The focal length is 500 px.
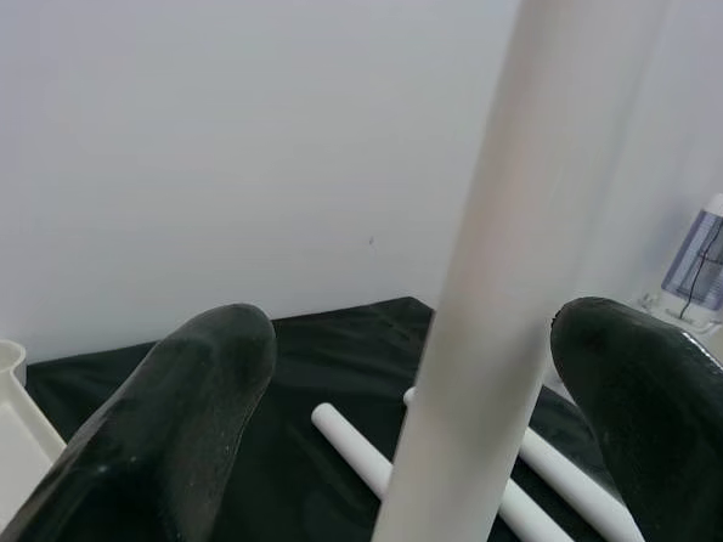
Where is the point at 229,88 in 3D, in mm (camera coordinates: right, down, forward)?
(-131, -181, 485)

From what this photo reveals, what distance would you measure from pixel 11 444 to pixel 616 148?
456 millimetres

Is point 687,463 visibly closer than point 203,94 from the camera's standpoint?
Yes

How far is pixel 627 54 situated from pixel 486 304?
54 mm

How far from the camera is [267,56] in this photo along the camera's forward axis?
497mm

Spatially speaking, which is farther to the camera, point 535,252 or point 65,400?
point 65,400

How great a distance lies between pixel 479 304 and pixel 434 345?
15mm

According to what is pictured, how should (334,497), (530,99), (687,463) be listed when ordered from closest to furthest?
1. (687,463)
2. (530,99)
3. (334,497)

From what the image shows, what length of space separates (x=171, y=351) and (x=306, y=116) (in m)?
0.519

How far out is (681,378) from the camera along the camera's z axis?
66 mm

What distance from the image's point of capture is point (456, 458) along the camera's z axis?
0.107 meters

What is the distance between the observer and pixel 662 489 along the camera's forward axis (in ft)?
0.221

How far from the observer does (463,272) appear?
0.103m

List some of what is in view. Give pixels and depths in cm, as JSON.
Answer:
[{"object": "white-and-blue appliance", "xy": [709, 246], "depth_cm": 112.3}, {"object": "leg", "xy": [502, 283], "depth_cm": 9.9}]

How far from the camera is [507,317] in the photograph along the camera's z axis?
0.100 metres

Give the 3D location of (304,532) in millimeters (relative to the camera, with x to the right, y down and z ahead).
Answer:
(-45, 204, 381)

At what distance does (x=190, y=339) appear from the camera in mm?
75

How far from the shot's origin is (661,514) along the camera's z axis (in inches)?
2.67
